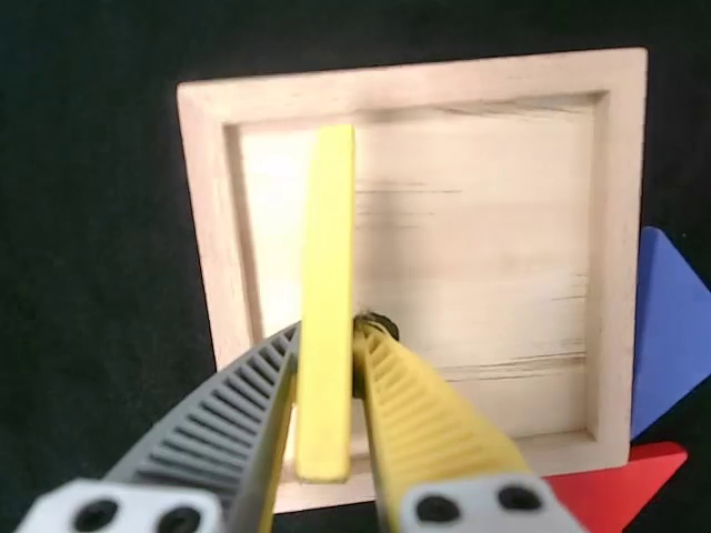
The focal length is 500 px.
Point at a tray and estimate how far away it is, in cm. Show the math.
Pixel: (620, 222)
Opposite edges: (205, 291), (636, 257)
Size in pixels = √((636 - 205)² + (291 - 257)²) = 432 px
Actual size ≈ 11.9 cm
Distance = focal length × actual size / size in pixels = 500 × 11.9 / 432 = 13.8 cm
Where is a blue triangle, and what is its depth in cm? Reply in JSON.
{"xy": [667, 333], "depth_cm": 15.2}
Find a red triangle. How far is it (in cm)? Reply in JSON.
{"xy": [622, 480], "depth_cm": 16.2}
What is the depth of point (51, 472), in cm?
15.1
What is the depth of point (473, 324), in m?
0.145
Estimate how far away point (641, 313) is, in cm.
15.2
